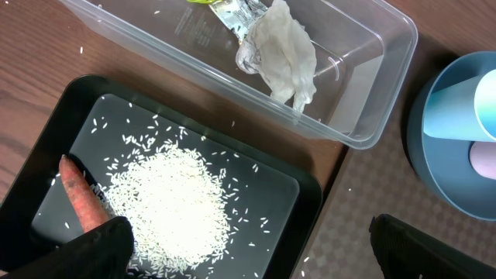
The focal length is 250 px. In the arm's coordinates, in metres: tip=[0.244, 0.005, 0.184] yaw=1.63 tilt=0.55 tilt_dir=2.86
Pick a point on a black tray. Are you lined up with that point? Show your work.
Black tray: pixel (281, 196)
Spot straight below the gripper: (214, 178)
Error right in the picture ≈ 0.078 m
Error up in the picture ≈ -0.022 m
Picture right, in the arm's axes = (cos(yaw), sin(yaw)) = (cos(1.63), sin(1.63)) = (-0.059, 0.998)
Picture up, in the arm's axes = (-sin(yaw), cos(yaw)) = (-0.998, -0.059)
Move = error right × picture right + error up × picture up = 0.078 × (-0.059, 0.998) + (-0.022) × (-0.998, -0.059) = (0.017, 0.079) m
Goal = tip + move = (0.244, 0.005) + (0.017, 0.079) = (0.261, 0.084) m
Length of the move = √(0.017² + 0.079²) = 0.081 m
Lined up (within 0.02 m)? 0.081 ≥ 0.02, so no
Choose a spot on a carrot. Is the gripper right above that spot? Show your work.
Carrot: pixel (90, 211)
Spot straight below the gripper: (214, 178)
Error right in the picture ≈ -0.121 m
Error up in the picture ≈ -0.030 m
Picture right, in the arm's axes = (cos(yaw), sin(yaw)) = (cos(1.63), sin(1.63)) = (-0.059, 0.998)
Picture up, in the arm's axes = (-sin(yaw), cos(yaw)) = (-0.998, -0.059)
Move = error right × picture right + error up × picture up = -0.121 × (-0.059, 0.998) + (-0.030) × (-0.998, -0.059) = (0.037, -0.119) m
Goal = tip + move = (0.244, 0.005) + (0.037, -0.119) = (0.281, -0.114) m
Length of the move = √(0.037² + (-0.119)²) = 0.125 m
Lined up (within 0.02 m)? 0.125 ≥ 0.02, so no
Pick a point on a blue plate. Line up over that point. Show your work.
Blue plate: pixel (466, 189)
Spot straight below the gripper: (214, 178)
Error right in the picture ≈ 0.333 m
Error up in the picture ≈ -0.018 m
Picture right, in the arm's axes = (cos(yaw), sin(yaw)) = (cos(1.63), sin(1.63)) = (-0.059, 0.998)
Picture up, in the arm's axes = (-sin(yaw), cos(yaw)) = (-0.998, -0.059)
Move = error right × picture right + error up × picture up = 0.333 × (-0.059, 0.998) + (-0.018) × (-0.998, -0.059) = (-0.002, 0.333) m
Goal = tip + move = (0.244, 0.005) + (-0.002, 0.333) = (0.242, 0.338) m
Length of the move = √((-0.002)² + 0.333²) = 0.333 m
Lined up before the move (within 0.02 m)? 0.333 ≥ 0.02, so no
